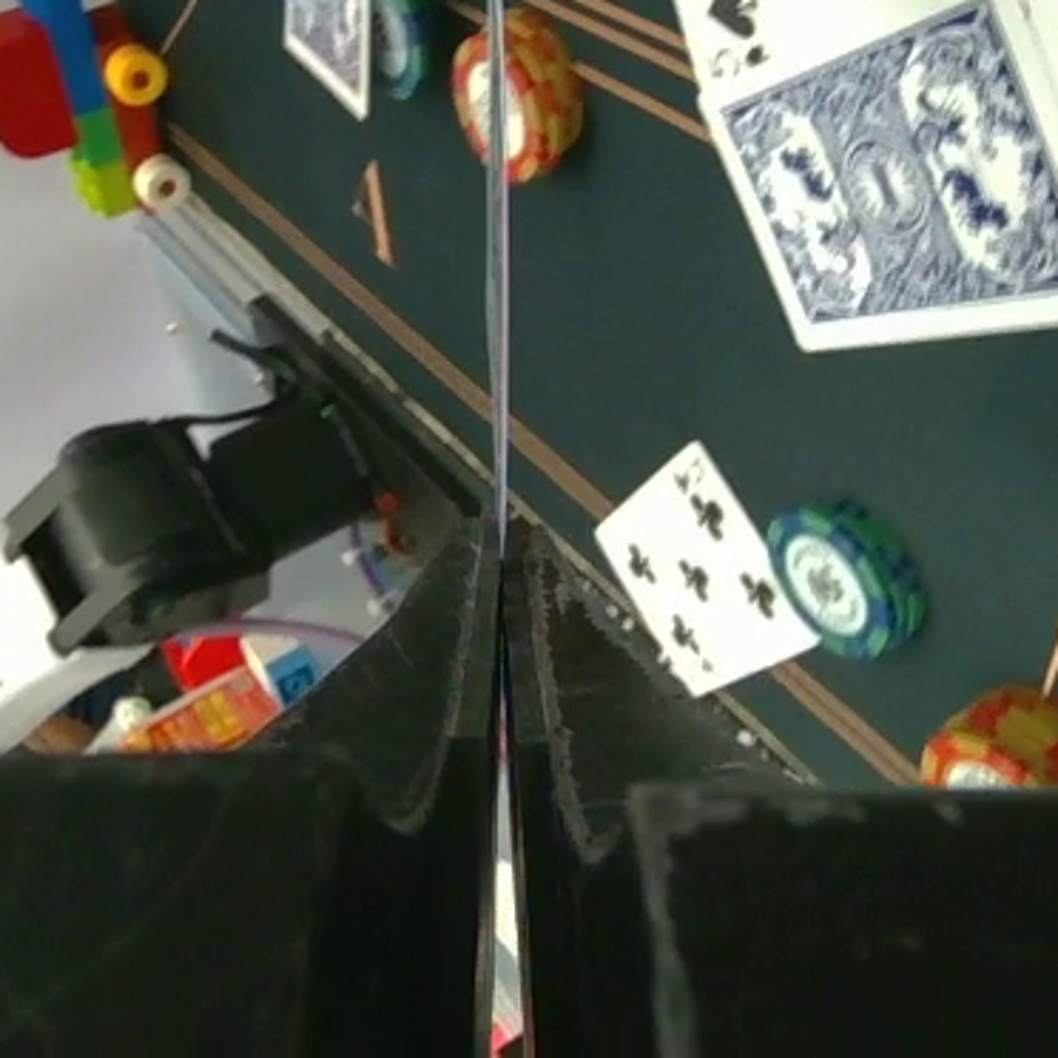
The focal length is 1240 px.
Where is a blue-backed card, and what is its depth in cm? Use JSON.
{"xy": [897, 146], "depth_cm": 23.2}
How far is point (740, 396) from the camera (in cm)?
31.3
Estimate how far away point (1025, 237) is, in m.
0.217
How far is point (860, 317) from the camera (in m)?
0.263
